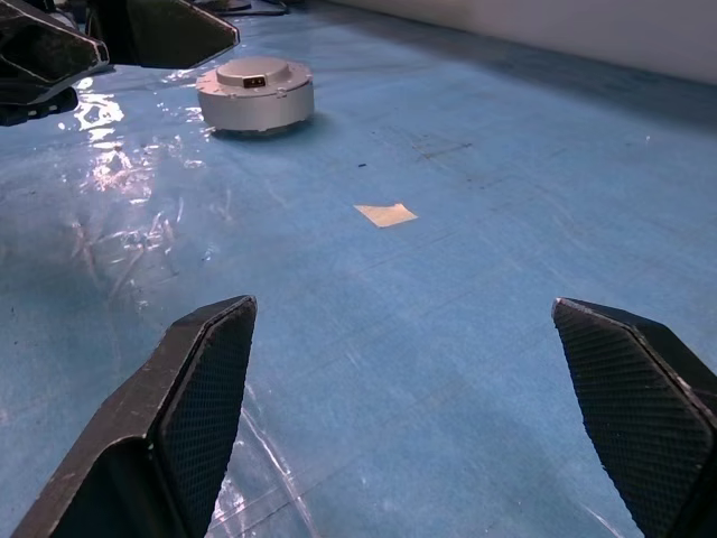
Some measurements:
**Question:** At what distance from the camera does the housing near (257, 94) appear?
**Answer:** I'd estimate 317 mm.

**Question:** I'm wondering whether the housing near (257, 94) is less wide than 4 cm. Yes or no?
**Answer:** no

